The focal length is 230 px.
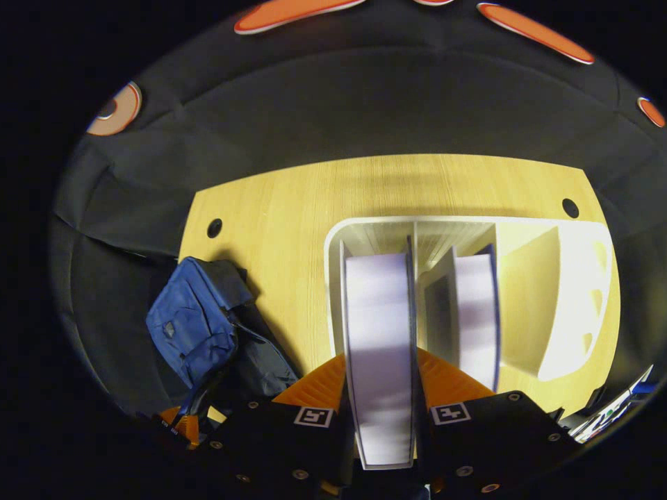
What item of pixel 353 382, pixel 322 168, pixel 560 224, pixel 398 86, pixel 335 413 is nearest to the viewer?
pixel 335 413

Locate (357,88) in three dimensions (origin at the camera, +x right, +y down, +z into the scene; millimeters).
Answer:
(20, -274, 251)

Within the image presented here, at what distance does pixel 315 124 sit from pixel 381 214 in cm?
23.1

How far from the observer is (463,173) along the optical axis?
374 millimetres

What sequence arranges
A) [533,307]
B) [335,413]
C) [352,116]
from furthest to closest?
[352,116], [533,307], [335,413]

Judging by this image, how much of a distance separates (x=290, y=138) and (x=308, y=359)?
48.0cm

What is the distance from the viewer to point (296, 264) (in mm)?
427

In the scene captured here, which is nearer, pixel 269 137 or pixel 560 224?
pixel 560 224

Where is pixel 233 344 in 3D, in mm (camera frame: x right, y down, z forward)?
(-168, 167, 306)

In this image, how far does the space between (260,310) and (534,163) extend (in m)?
0.719

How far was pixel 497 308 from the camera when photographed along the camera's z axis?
11.7 cm

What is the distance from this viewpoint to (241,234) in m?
0.487

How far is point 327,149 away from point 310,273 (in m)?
0.293

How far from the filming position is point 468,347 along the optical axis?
0.115 meters

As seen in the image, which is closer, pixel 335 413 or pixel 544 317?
pixel 335 413

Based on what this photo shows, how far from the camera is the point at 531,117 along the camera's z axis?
0.211 metres

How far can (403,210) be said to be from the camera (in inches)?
15.28

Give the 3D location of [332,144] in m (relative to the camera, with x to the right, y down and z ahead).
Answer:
(-0.011, -0.245, 0.418)

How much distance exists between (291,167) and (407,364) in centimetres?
51.4

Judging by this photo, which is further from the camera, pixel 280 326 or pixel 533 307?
pixel 280 326

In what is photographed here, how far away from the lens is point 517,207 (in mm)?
322

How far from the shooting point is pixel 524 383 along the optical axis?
217 millimetres

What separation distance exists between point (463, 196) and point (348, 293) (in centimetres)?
35.5
